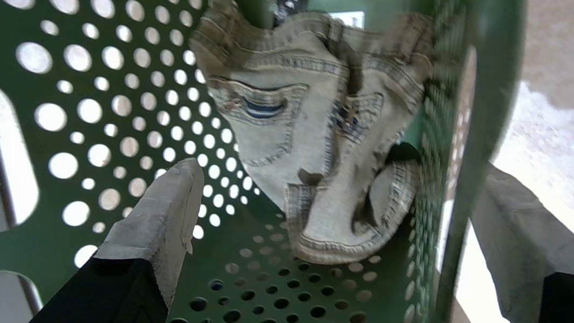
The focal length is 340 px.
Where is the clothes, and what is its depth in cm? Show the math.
Location: (323, 147)
Edges: (291, 246), (314, 12)
Apparent size = sqrt((314 - 291)^2 + (246 - 12)^2) = 235 px
True size ≈ 26.6 cm
Depth = focal length * true size / apparent size = 340 * 26.6 / 235 = 38.5 cm
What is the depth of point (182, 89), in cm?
35.3
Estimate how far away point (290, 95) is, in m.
0.388
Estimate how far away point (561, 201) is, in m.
0.397
